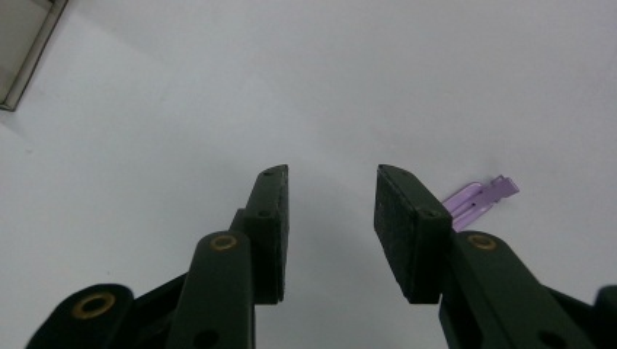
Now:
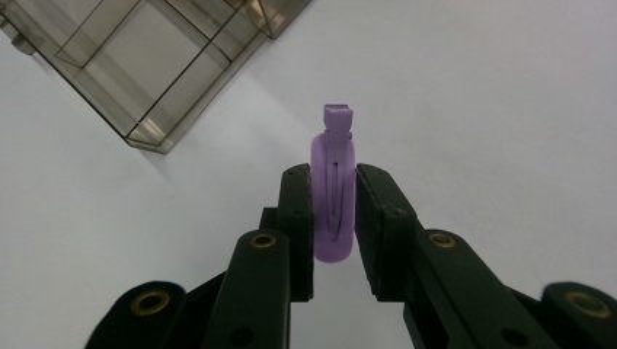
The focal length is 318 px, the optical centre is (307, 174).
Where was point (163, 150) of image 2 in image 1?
[10, 107]
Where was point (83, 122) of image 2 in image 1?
out of view
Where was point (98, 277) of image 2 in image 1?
out of view
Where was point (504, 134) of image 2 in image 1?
[333, 14]
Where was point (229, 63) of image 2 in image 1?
[52, 4]
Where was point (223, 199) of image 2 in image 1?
[79, 142]
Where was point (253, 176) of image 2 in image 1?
[103, 113]
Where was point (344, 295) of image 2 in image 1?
[209, 208]
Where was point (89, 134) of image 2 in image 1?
out of view
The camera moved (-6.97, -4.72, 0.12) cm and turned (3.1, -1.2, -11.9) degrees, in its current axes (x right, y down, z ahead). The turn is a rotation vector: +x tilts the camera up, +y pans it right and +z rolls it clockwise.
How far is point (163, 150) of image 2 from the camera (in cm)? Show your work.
In image 1: (10, 107)
Lens distortion: small
Without the rotation = (10, 107) rotated by (-3.1, 1.2, 11.9) degrees = (44, 69)
Parallax in x = 44 - 163 = -119 px
Pixels from centre = 44 - 307 = -263 px
Depth = (focal length * move right - pixels from centre * move ahead) / parallax = (318 * (-6.97) - (-263) * 0.12) / (-119) = (-2216.46 - (-31.56)) / (-119) = -2184.9 / (-119) = 18.4 cm
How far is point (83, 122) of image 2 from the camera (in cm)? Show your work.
In image 1: out of view, so can't triangulate
Depth ~ 18.9 cm
